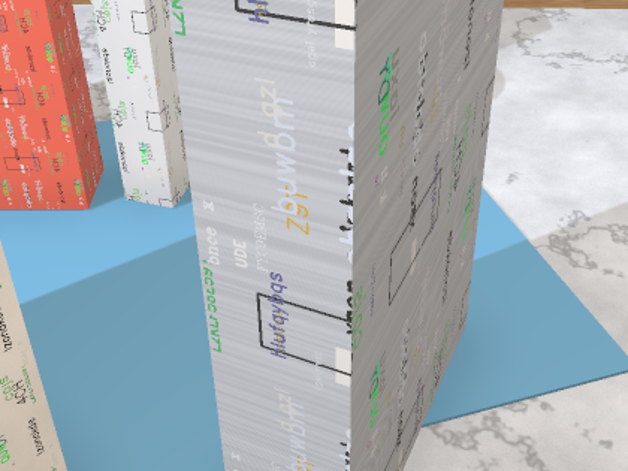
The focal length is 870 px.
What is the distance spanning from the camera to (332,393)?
0.318m

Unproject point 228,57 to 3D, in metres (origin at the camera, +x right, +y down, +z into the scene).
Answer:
(-0.025, -0.052, 0.248)

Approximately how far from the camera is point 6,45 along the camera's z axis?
544 millimetres

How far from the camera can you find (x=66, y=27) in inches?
22.39

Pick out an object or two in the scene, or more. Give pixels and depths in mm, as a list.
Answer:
- box (142,68): 557 mm

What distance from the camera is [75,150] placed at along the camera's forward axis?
0.594 m

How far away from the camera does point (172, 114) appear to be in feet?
1.953

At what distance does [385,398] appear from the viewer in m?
0.368

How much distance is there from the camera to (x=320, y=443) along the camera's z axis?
1.111 ft

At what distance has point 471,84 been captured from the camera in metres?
0.379
